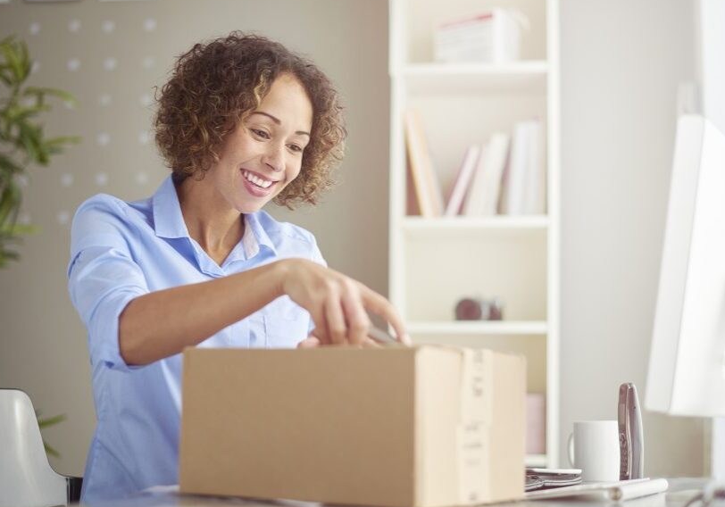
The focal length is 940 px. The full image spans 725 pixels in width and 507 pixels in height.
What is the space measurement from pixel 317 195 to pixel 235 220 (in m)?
0.32

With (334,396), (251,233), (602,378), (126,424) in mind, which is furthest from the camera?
(602,378)

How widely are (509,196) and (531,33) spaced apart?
62cm

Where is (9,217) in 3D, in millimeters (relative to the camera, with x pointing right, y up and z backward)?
(-1252, 128, -3331)

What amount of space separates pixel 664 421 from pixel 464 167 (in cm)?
99

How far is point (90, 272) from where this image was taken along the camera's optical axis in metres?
1.18

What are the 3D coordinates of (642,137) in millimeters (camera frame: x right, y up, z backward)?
(892, 369, -3024)

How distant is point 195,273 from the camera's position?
152cm

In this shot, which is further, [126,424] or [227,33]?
[227,33]

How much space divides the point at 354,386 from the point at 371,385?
0.02 meters

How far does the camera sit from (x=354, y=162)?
3.11 meters

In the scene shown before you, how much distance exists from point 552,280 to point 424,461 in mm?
1974

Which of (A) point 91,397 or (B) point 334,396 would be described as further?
(A) point 91,397

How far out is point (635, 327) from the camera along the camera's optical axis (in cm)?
297

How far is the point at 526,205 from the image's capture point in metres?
2.76

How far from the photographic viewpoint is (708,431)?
2688 mm

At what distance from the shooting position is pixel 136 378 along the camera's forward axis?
142 cm

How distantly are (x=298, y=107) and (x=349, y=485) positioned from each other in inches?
39.2

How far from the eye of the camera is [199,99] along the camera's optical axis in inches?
67.5

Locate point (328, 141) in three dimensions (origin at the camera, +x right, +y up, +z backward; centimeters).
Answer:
(-7, 22, -186)

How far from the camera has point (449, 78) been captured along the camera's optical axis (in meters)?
2.83

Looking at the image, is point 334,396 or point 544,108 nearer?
point 334,396

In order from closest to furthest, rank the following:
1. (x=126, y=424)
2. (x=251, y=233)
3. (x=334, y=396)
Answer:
(x=334, y=396), (x=126, y=424), (x=251, y=233)
